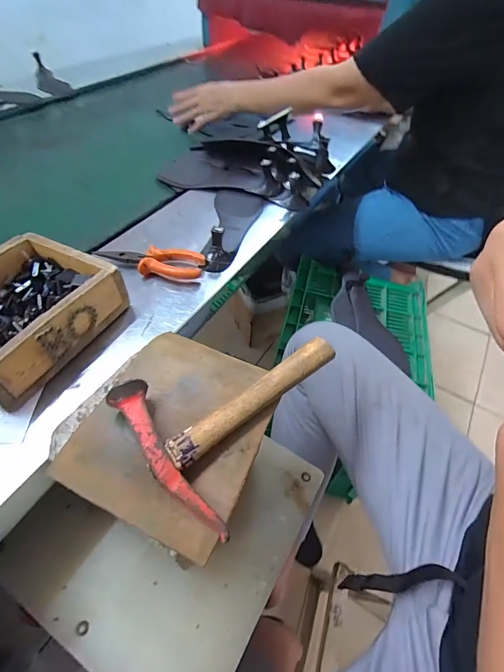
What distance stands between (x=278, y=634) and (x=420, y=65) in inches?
38.52

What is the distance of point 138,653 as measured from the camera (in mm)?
323

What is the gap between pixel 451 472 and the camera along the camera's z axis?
0.422 metres

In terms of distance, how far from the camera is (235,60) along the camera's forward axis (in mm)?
1269

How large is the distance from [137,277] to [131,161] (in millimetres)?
362

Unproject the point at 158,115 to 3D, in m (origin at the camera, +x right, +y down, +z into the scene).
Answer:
(-0.240, -0.566, 0.887)

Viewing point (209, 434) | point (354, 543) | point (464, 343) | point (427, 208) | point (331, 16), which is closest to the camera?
point (209, 434)

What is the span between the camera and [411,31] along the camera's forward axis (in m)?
0.576

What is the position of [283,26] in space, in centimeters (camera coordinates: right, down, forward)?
(11.4, -111.9, 125.2)

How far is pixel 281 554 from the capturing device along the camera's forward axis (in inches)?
15.09

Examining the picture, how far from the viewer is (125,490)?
10.69 inches

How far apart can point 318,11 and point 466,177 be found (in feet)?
2.816

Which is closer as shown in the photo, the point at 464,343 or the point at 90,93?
the point at 90,93

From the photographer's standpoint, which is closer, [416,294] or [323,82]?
[323,82]

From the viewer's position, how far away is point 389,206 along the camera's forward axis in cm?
79.4

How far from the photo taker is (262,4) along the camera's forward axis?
1.180 m

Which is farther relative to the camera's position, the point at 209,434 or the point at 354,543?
the point at 354,543

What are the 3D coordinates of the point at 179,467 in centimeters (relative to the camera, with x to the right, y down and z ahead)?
(-5.7, 10.2, 26.9)

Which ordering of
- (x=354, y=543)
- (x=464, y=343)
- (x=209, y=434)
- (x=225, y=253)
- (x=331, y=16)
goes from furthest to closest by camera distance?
1. (x=464, y=343)
2. (x=331, y=16)
3. (x=354, y=543)
4. (x=225, y=253)
5. (x=209, y=434)

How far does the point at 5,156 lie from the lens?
0.766m

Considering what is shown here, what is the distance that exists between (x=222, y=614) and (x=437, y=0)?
2.904 ft

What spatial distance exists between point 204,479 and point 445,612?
24.0 centimetres

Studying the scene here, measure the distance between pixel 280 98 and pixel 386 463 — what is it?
0.699 metres
